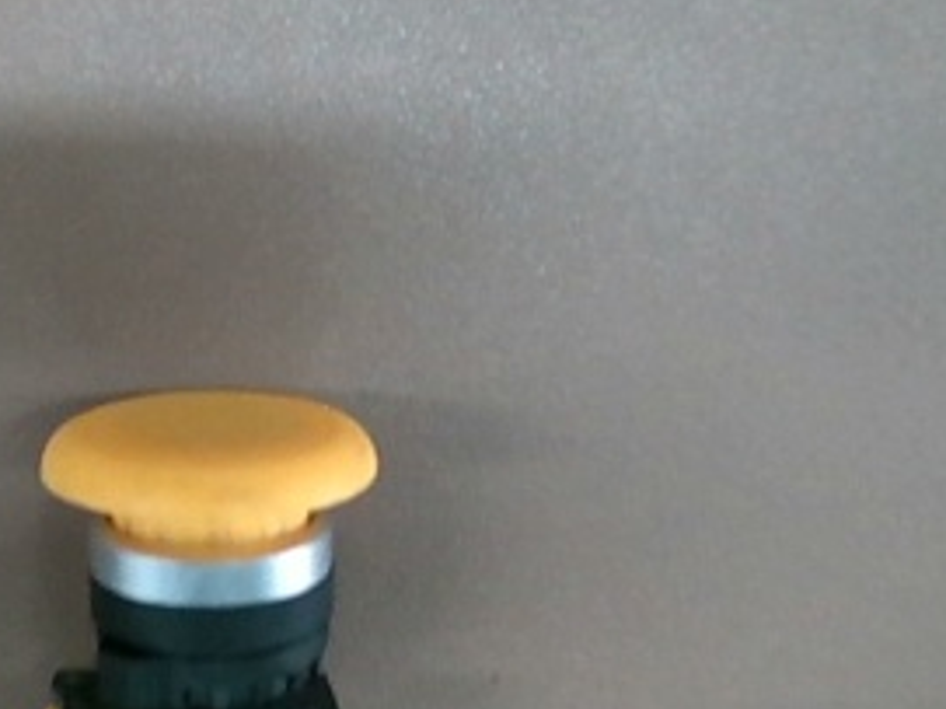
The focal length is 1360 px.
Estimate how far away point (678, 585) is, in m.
0.187
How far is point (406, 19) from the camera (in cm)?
16.7
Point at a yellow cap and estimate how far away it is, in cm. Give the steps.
Position in the image: (190, 469)
Edge pixels: (43, 471), (375, 471)
Size in pixels = 375 - 43 = 332 px
Actual size ≈ 3.9 cm
Distance = focal length × actual size / size in pixels = 1360 × 3.9 / 332 = 16.0 cm
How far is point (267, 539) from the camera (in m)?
0.157
